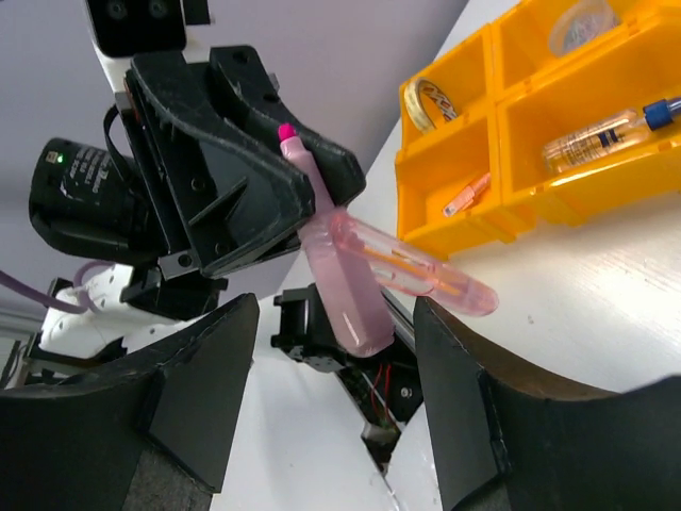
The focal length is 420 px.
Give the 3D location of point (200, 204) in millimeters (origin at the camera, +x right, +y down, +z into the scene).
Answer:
(-63, -20, 177)

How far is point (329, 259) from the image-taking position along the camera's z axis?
125 millimetres

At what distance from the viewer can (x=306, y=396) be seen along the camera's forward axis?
626mm

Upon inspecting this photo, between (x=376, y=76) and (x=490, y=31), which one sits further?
(x=376, y=76)

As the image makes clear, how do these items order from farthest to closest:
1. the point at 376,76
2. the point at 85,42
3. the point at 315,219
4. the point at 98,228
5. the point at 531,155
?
the point at 376,76 → the point at 85,42 → the point at 531,155 → the point at 98,228 → the point at 315,219

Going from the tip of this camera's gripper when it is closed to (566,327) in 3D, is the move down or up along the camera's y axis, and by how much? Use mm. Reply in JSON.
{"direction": "down", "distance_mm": 47}

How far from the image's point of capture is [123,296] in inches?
13.14

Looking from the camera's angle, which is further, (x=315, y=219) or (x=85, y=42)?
(x=85, y=42)

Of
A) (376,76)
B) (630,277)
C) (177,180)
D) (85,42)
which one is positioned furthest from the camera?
(376,76)

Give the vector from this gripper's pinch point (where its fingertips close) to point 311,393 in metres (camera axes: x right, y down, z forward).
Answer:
(-0.052, 0.190, 0.471)

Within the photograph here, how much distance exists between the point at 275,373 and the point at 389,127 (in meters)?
0.472

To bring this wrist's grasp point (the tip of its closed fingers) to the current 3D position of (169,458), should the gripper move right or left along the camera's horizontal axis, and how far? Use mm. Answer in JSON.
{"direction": "left", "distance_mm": 29}

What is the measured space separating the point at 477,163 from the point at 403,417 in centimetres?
30.5

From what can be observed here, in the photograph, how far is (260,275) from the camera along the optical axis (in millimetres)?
782

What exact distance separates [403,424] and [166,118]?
1.346 ft

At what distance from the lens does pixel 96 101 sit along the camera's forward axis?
1.832 feet

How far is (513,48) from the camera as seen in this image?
457 millimetres

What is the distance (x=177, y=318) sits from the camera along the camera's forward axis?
33.8 cm

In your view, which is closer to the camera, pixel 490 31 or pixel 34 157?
pixel 490 31

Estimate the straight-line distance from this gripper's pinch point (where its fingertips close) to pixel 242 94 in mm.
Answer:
99

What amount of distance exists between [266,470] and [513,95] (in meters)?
0.617

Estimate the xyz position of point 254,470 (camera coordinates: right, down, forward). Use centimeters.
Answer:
(-15.3, 35.0, 66.7)

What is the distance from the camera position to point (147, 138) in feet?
0.607

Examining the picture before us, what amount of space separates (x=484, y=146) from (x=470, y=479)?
1.426 feet

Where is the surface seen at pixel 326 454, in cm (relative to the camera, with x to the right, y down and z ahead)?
(-3.2, 26.8, 55.2)

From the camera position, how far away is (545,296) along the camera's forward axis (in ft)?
1.291

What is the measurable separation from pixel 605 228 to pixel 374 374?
30.1 cm
